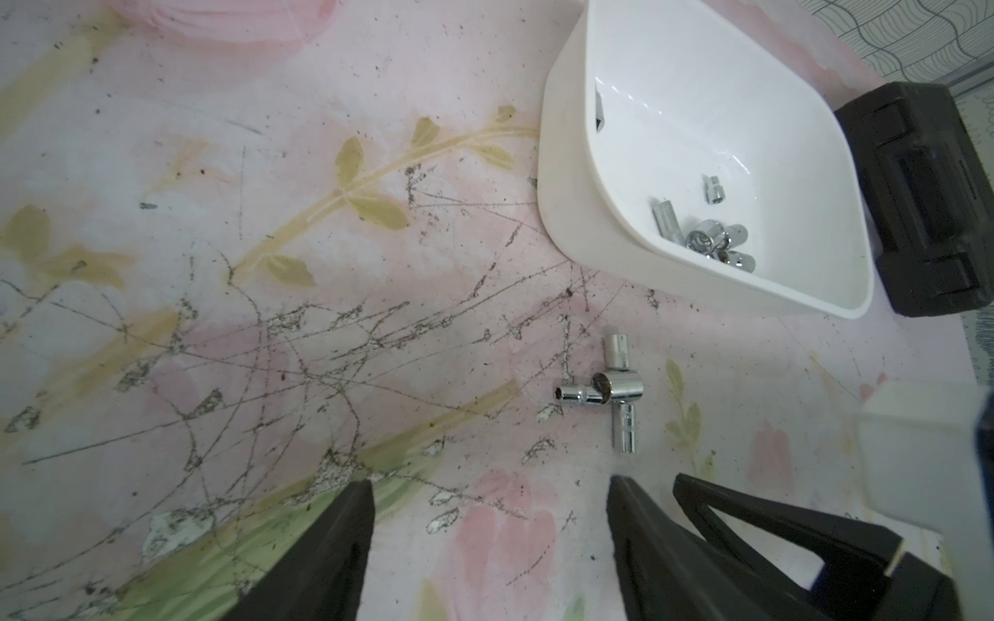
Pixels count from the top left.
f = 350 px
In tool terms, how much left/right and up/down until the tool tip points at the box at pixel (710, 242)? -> The move is 159 millimeters right and 10 millimeters up.
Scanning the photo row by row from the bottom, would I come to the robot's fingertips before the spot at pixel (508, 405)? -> Yes.
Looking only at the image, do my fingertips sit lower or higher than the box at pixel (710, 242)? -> The fingertips are lower in the image.
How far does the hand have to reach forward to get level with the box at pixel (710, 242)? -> Roughly 183 millimeters ahead of the tips.
